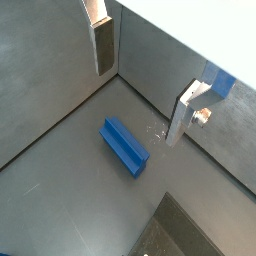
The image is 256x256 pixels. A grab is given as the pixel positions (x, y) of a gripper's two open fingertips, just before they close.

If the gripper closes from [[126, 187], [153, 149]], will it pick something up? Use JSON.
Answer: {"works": false, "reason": "off_balance"}

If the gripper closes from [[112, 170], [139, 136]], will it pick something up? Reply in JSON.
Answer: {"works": true}

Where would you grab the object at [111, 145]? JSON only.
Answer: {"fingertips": [[112, 166], [135, 135]]}

